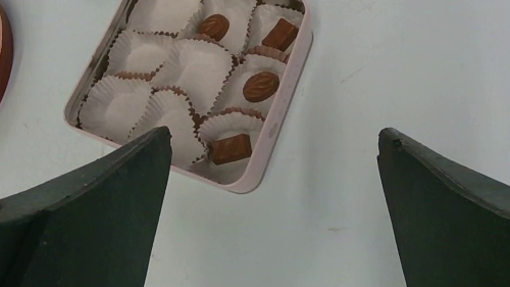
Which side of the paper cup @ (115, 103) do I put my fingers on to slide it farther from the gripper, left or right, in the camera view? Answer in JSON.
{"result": "right"}
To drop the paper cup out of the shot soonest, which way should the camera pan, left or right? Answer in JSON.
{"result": "right"}
